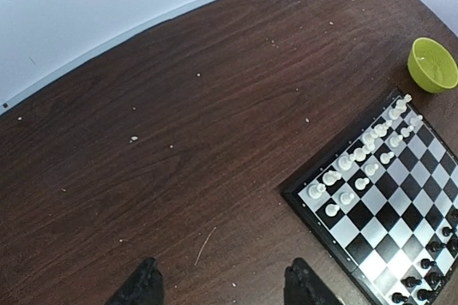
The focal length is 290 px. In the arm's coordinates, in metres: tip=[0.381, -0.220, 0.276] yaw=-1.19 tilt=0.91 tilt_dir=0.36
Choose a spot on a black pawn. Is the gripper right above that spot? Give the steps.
Black pawn: at (397, 298)
Going straight down, the gripper lands at: (219, 265)
Error right in the picture ≈ 0.234 m
Error up in the picture ≈ -0.069 m
Picture right, in the arm's axes = (cos(yaw), sin(yaw)) = (cos(-1.19), sin(-1.19)) = (0.372, -0.928)
Picture up, in the arm's axes = (-sin(yaw), cos(yaw)) = (0.928, 0.372)
Move = error right × picture right + error up × picture up = 0.234 × (0.372, -0.928) + (-0.069) × (0.928, 0.372) = (0.023, -0.243) m
Goal = tip + move = (0.381, -0.220) + (0.023, -0.243) = (0.404, -0.463) m
Length of the move = √(0.023² + (-0.243)²) = 0.244 m
Lined up (within 0.02 m)? 0.244 ≥ 0.02, so no
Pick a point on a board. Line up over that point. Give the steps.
Board: at (378, 236)
Going straight down, the gripper lands at: (219, 265)
Error right in the picture ≈ 0.212 m
Error up in the picture ≈ 0.022 m
Picture right, in the arm's axes = (cos(yaw), sin(yaw)) = (cos(-1.19), sin(-1.19)) = (0.372, -0.928)
Picture up, in the arm's axes = (-sin(yaw), cos(yaw)) = (0.928, 0.372)
Move = error right × picture right + error up × picture up = 0.212 × (0.372, -0.928) + 0.022 × (0.928, 0.372) = (0.099, -0.189) m
Goal = tip + move = (0.381, -0.220) + (0.099, -0.189) = (0.480, -0.409) m
Length of the move = √(0.099² + (-0.189)²) = 0.213 m
Lined up already (within 0.02 m)? 0.213 ≥ 0.02, so no
